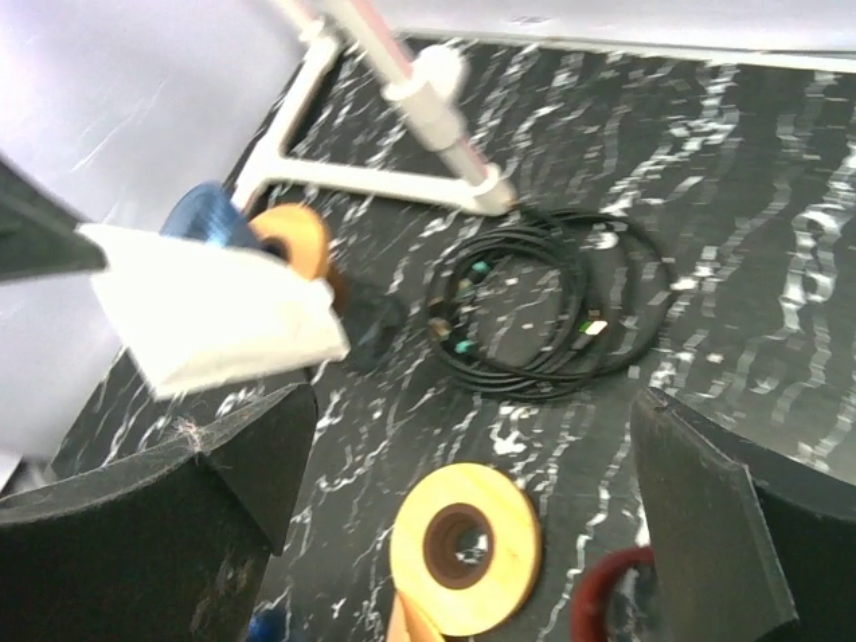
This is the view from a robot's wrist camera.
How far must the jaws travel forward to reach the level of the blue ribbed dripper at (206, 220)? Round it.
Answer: 0.24 m
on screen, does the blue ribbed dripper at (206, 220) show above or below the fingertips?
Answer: above
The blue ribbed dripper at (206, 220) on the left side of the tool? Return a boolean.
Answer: true
